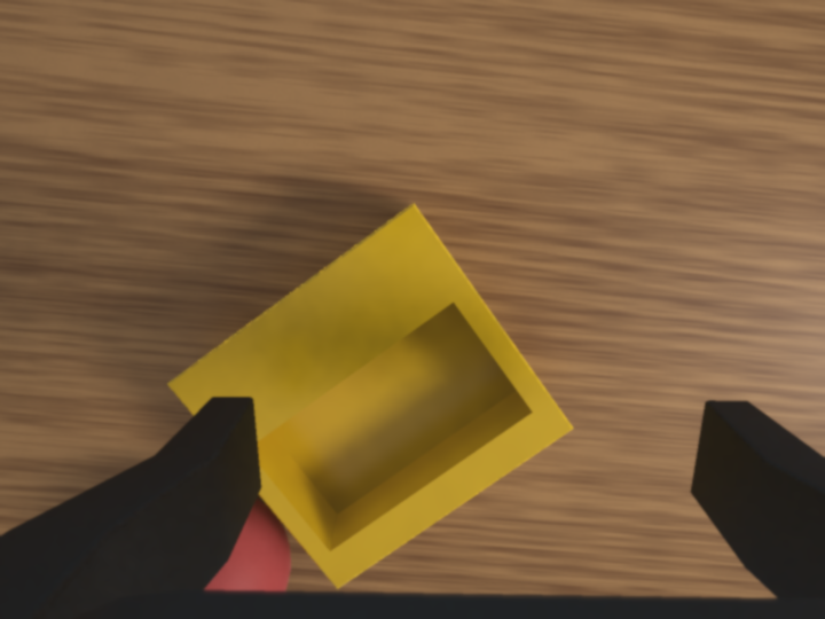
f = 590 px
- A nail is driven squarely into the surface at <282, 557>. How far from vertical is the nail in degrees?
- 81°
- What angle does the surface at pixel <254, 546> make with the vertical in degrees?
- 27°
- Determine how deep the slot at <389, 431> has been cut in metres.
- 0.019 meters
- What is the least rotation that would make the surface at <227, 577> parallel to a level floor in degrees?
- 36°
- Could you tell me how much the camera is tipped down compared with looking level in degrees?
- 80°
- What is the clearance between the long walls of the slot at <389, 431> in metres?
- 0.035 meters
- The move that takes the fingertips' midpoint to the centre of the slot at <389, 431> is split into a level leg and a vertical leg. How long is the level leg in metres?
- 0.019 meters
